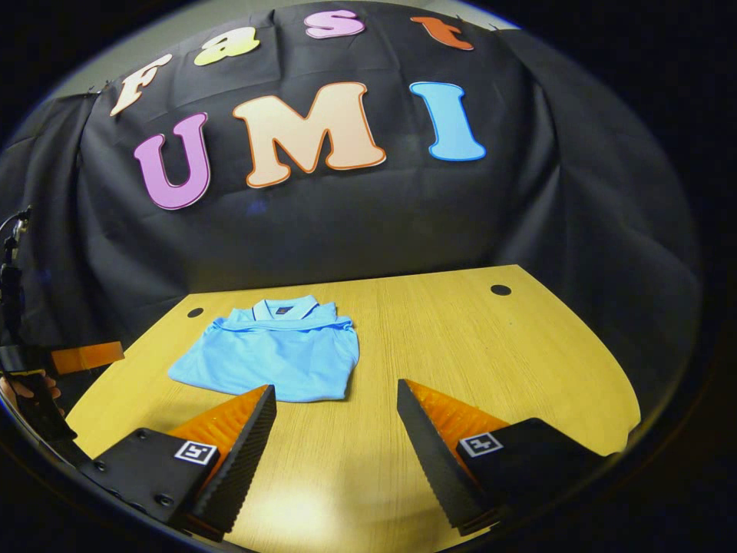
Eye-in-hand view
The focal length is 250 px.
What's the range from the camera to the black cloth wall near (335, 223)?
roughly 62.2 centimetres
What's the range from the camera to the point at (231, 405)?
roughly 9.7 centimetres
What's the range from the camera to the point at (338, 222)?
roughly 62.2 centimetres
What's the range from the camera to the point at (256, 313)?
roughly 55.0 centimetres
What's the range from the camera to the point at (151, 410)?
roughly 23.6 centimetres
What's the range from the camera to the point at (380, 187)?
roughly 59.4 centimetres
